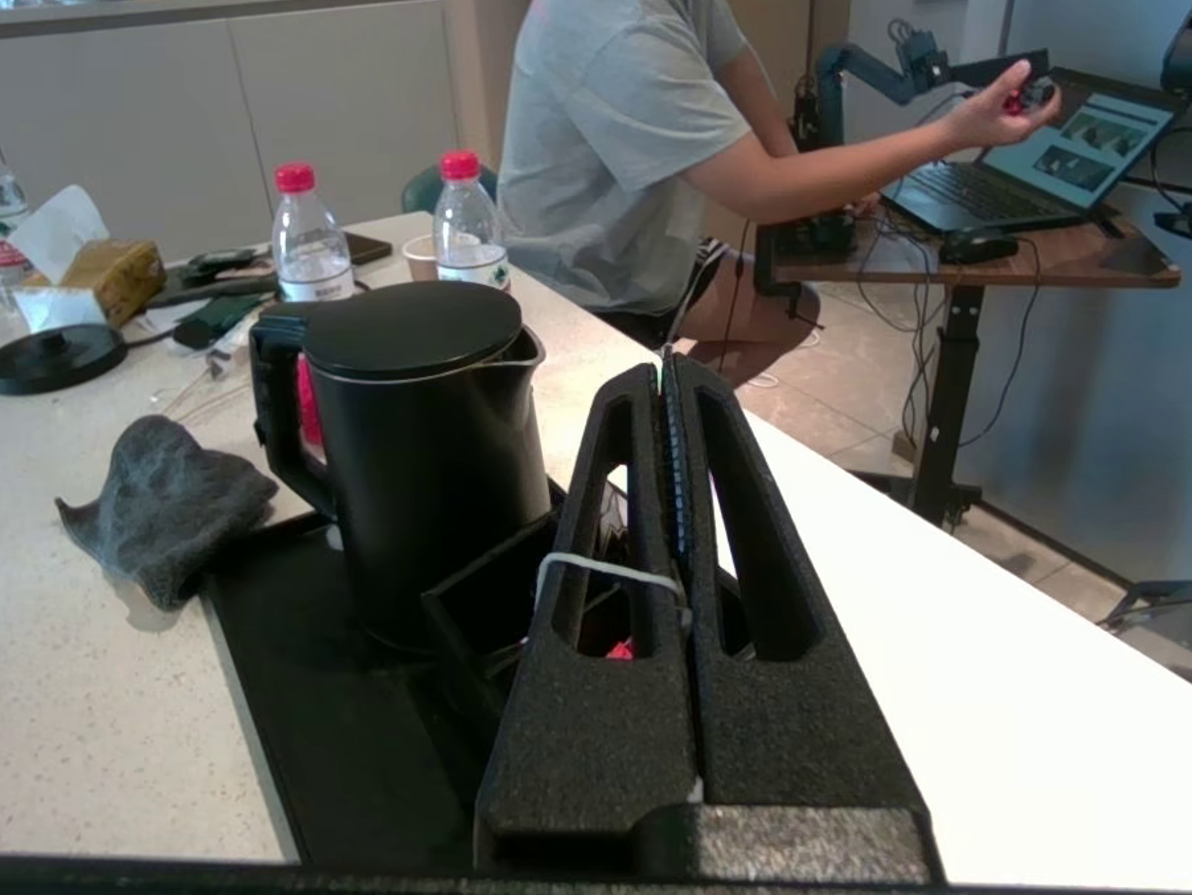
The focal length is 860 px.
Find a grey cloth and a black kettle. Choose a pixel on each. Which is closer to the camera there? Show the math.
Grey cloth: at (185, 495), depth: about 62.0 cm
Black kettle: at (421, 350), depth: about 43.1 cm
Compare the depths: 43.1 < 62.0
Closer: black kettle
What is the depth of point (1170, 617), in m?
1.22
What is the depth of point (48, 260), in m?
0.94
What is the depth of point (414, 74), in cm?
215.0
